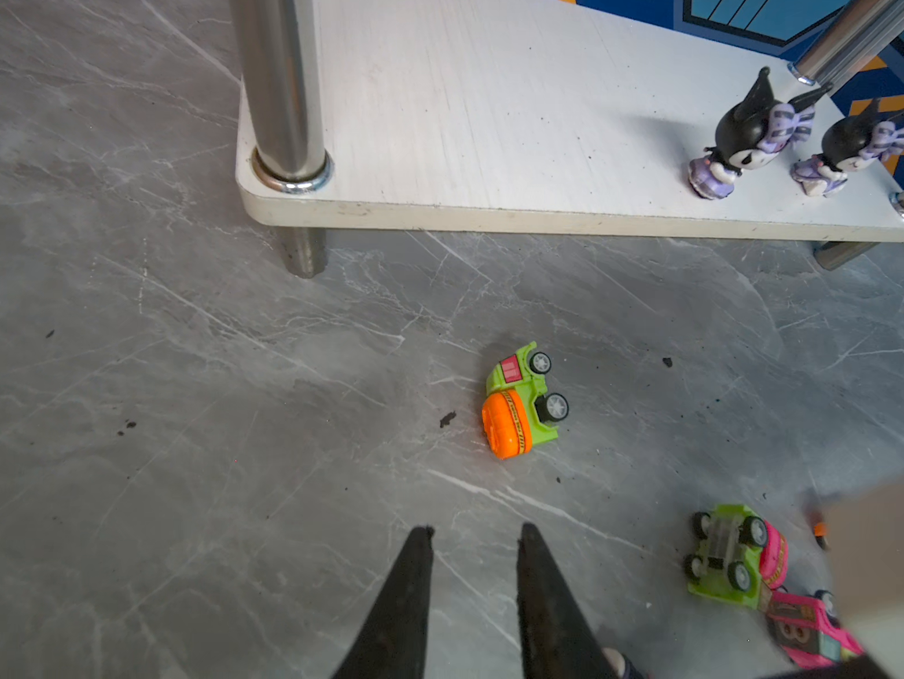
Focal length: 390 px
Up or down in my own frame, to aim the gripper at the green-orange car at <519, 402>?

Down

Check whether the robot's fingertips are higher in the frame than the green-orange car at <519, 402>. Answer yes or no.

No

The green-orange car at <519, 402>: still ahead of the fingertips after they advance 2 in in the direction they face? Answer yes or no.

Yes

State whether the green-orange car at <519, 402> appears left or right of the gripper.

Right

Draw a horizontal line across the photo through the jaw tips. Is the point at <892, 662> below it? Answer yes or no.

Yes

